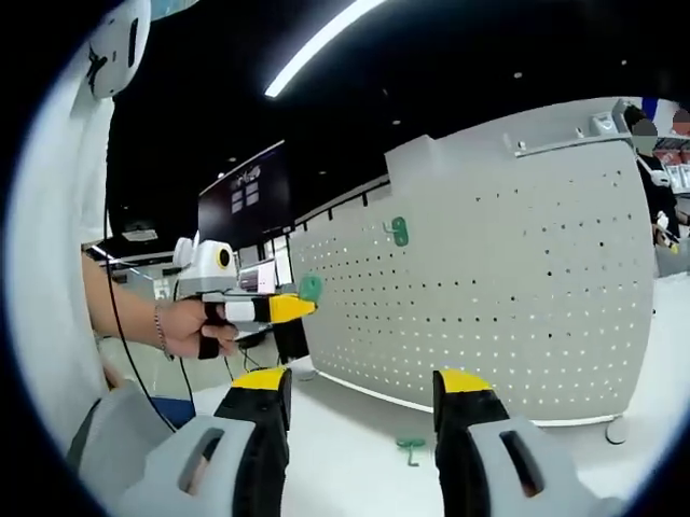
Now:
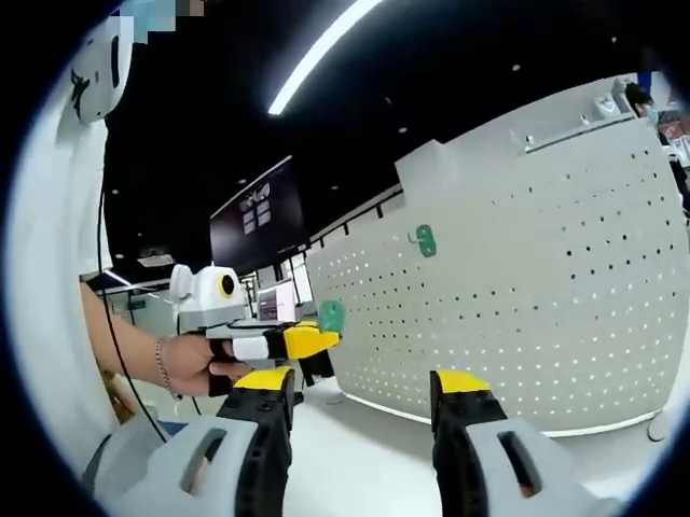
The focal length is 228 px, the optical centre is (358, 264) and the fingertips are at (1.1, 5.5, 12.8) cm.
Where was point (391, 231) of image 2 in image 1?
[369, 219]
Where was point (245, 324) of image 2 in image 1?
[235, 293]
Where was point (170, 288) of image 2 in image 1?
[174, 257]
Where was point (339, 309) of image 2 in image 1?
[318, 284]
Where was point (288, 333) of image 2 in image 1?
[273, 299]
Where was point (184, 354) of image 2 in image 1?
[181, 317]
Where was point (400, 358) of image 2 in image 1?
[371, 338]
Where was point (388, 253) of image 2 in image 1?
[365, 240]
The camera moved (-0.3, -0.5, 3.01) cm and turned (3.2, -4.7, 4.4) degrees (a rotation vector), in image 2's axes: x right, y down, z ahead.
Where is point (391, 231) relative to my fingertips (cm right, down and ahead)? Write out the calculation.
Match in image 1: (369, 219)
Lens distortion: small
With the camera's turn undone = (369, 219) rotated by (-3.2, 4.7, -4.4) degrees = (385, 230)
Parallax in x = 385 - 391 = -6 px, too small to triangulate
Depth ~ 34.8 cm
Right of the camera ~ 5.2 cm
Down from the camera ~ -5.1 cm
From the fingertips = (right, down, depth) - fingertips = (5.2, -5.1, 34.8) - (1.1, 5.5, 12.8) = (4.1, -10.6, 22.0) cm
Between the fingers? no
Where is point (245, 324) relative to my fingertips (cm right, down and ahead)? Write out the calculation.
Match in image 1: (235, 293)
Lens distortion: too large to triangulate
Depth ~ 21.9 cm
Right of the camera ~ -12.3 cm
Down from the camera ~ 6.6 cm
From the fingertips = (right, down, depth) - fingertips = (-12.3, 6.6, 21.9) - (1.1, 5.5, 12.8) = (-13.4, 1.1, 9.1) cm
Between the fingers? no
